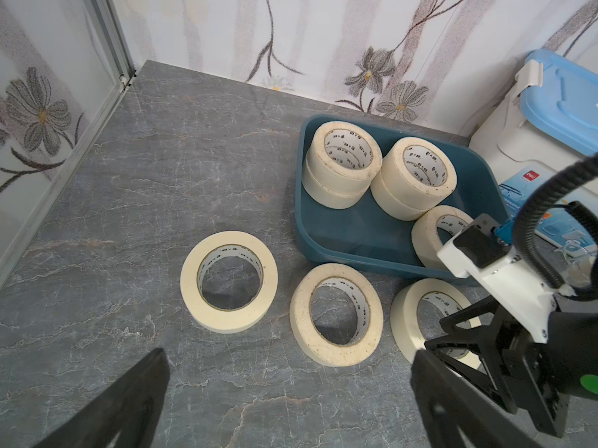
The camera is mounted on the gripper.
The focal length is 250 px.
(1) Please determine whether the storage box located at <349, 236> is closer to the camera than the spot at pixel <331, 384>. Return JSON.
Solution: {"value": false}
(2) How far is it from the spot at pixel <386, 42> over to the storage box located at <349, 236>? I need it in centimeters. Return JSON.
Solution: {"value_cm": 36.6}
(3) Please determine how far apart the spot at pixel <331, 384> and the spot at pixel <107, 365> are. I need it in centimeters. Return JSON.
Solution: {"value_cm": 25.6}
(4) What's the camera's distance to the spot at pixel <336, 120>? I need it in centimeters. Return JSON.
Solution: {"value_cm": 42.4}
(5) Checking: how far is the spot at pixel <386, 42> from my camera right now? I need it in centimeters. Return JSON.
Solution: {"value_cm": 48.7}
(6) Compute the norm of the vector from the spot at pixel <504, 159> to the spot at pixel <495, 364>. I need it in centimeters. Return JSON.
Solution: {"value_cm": 37.4}
